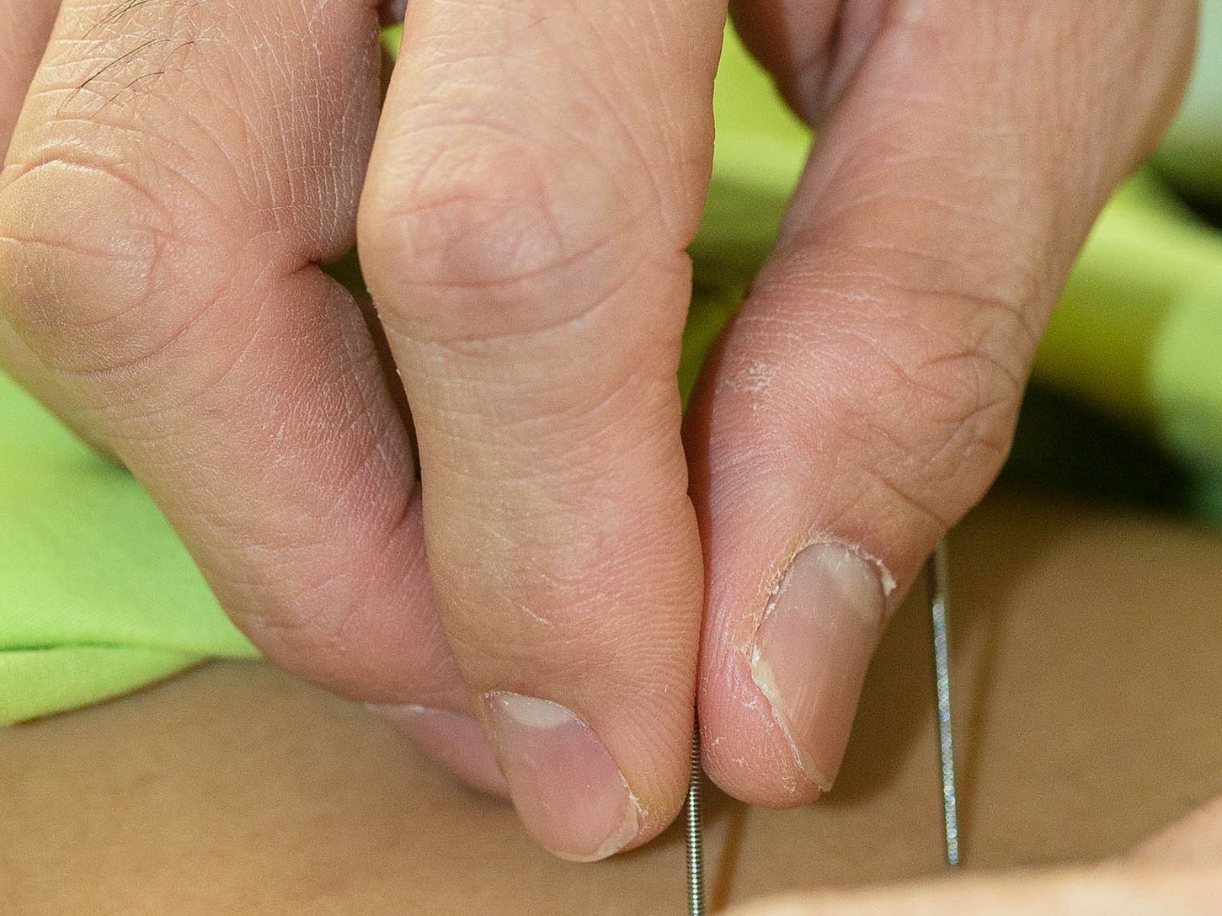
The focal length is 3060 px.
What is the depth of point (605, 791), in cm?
18.4
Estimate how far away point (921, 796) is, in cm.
20.6
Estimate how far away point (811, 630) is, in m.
0.185
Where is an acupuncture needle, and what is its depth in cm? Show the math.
Position in the image: (944, 694)
Endpoints: (939, 541), (951, 865)
Span in the image = √((951 - 939)² + (865 - 541)²) = 324 px
Actual span ≈ 2.2 cm
Depth = focal length × actual span / span in the image = 3060 × 2.2 / 324 = 20.8 cm
